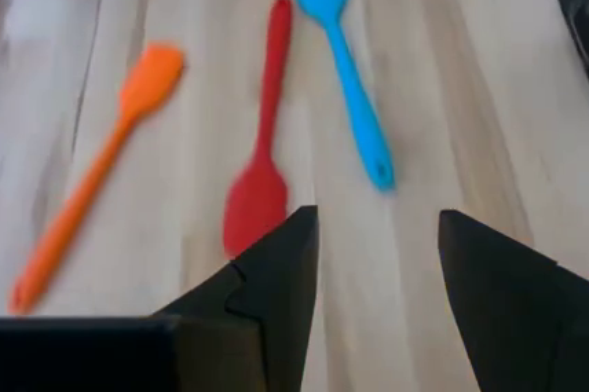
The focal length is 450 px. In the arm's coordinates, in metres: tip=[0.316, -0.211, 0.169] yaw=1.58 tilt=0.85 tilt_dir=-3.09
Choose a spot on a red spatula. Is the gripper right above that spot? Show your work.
Red spatula: pixel (259, 191)
Where the gripper would land: (373, 320)
Gap right in the picture ≈ -0.070 m
Gap up in the picture ≈ 0.079 m
Picture right, in the arm's axes = (cos(yaw), sin(yaw)) = (cos(1.58), sin(1.58)) = (-0.009, 1.000)
Picture up, in the arm's axes = (-sin(yaw), cos(yaw)) = (-1.000, -0.009)
Move = gap right × picture right + gap up × picture up = -0.070 × (-0.009, 1.000) + 0.079 × (-1.000, -0.009) = (-0.078, -0.071) m
Target = tip + move = (0.316, -0.211) + (-0.078, -0.071) = (0.238, -0.282) m
Distance to move = √((-0.078)² + (-0.071)²) = 0.105 m
Lined up (within 0.02 m)? 0.105 ≥ 0.02, so no
